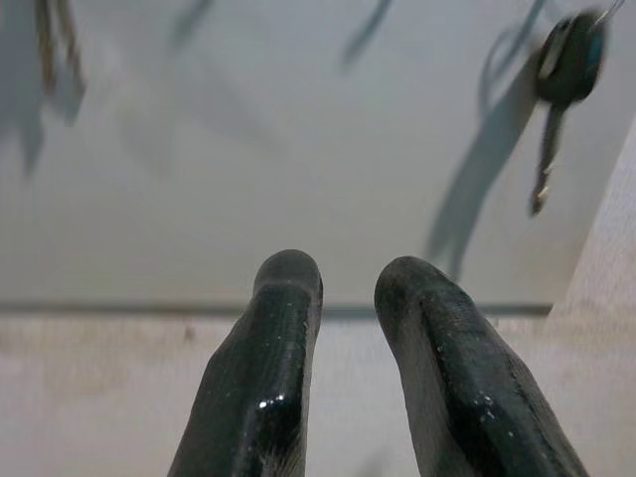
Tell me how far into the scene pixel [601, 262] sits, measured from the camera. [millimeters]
around 218 millimeters
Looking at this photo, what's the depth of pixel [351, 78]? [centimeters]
around 15.0 centimeters
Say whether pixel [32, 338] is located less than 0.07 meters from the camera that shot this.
no
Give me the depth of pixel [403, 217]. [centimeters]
around 17.9 centimeters
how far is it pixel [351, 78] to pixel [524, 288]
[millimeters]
around 143 millimeters
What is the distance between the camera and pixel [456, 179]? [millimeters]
around 177 millimeters
